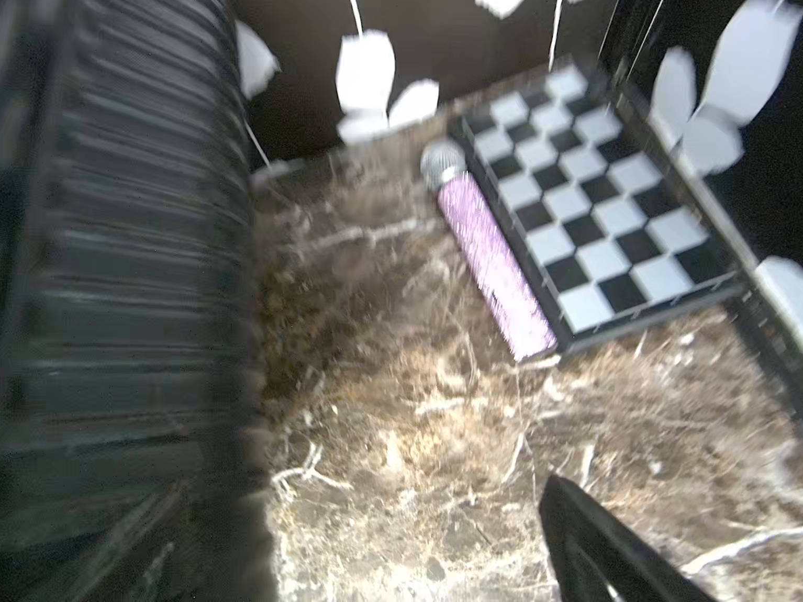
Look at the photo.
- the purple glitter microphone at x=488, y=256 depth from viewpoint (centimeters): 34
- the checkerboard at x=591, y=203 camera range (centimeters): 34
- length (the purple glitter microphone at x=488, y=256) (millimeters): 233
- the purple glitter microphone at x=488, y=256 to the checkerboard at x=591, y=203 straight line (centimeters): 11
